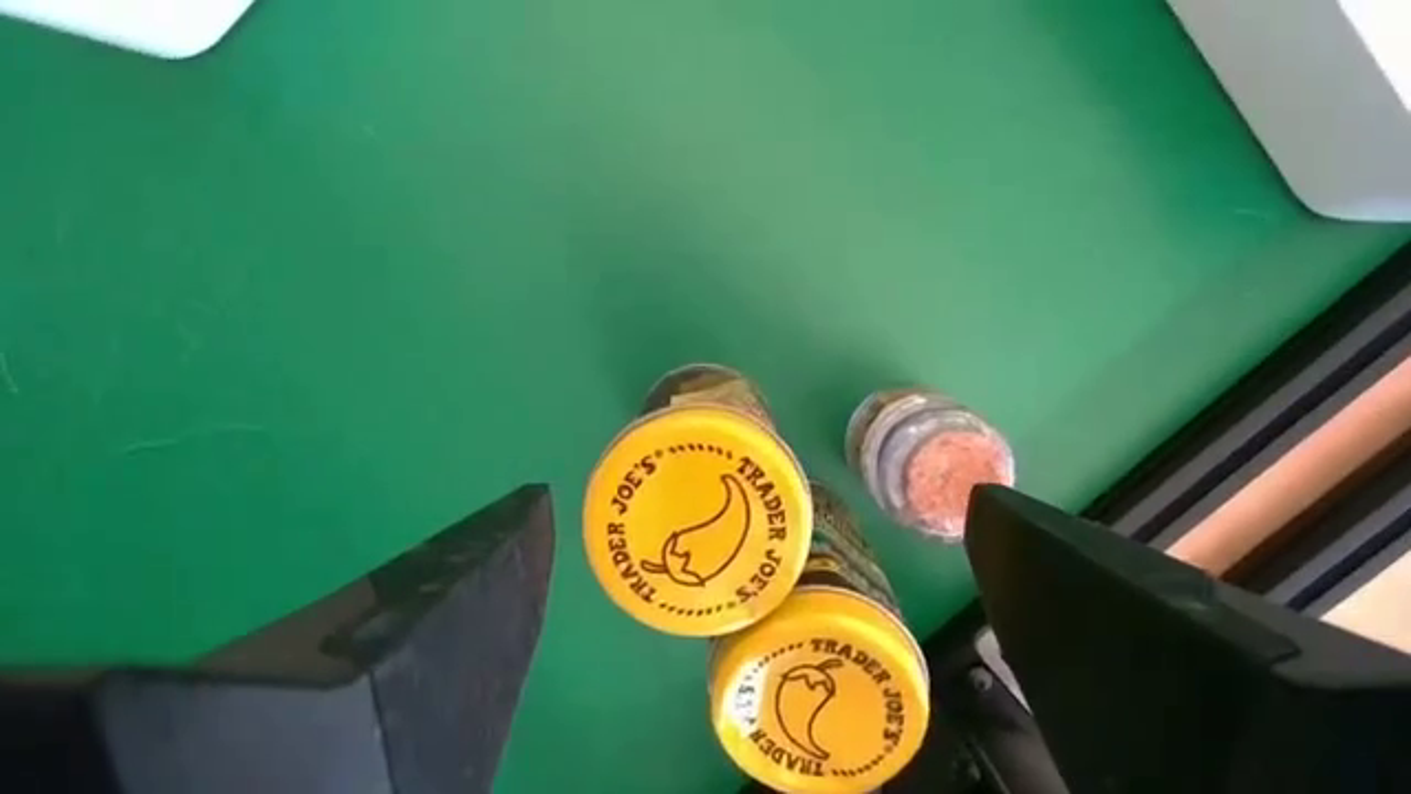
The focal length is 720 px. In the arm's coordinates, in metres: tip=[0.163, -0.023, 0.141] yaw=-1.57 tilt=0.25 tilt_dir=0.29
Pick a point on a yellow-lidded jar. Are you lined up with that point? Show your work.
Yellow-lidded jar: pixel (697, 506)
Spot straight below the gripper: (769, 472)
Offset right in the image: about -0.013 m
Offset up in the image: about -0.007 m
Image right, in the arm's axes = (cos(yaw), sin(yaw)) = (cos(-1.57), sin(-1.57)) = (0.001, -1.000)
Image up, in the arm's axes = (-sin(yaw), cos(yaw)) = (1.000, 0.001)
Move = offset right * image right + offset up * image up = -0.013 * (0.001, -1.000) + (-0.007) * (1.000, 0.001) = (-0.007, 0.013) m
Target = tip + move = (0.163, -0.023) + (-0.007, 0.013) = (0.156, -0.010) m
Length of the move = sqrt((-0.007)^2 + 0.013^2) = 0.015 m
Lined up (within 0.02 m)? 0.015 < 0.02, so yes
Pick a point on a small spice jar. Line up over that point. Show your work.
Small spice jar: pixel (929, 451)
Spot straight below the gripper: (769, 472)
Offset right in the image: about 0.046 m
Offset up in the image: about -0.008 m (measured in the arm's xy plane; from this camera angle, the point appears above the landing spot)
Image right, in the arm's axes = (cos(yaw), sin(yaw)) = (cos(-1.57), sin(-1.57)) = (0.001, -1.000)
Image up, in the arm's axes = (-sin(yaw), cos(yaw)) = (1.000, 0.001)
Move = offset right * image right + offset up * image up = 0.046 * (0.001, -1.000) + (-0.008) * (1.000, 0.001) = (-0.008, -0.046) m
Target = tip + move = (0.163, -0.023) + (-0.008, -0.046) = (0.155, -0.069) m
Length of the move = sqrt((-0.008)^2 + (-0.046)^2) = 0.047 m
Already lined up (within 0.02 m)? 0.047 >= 0.02, so no
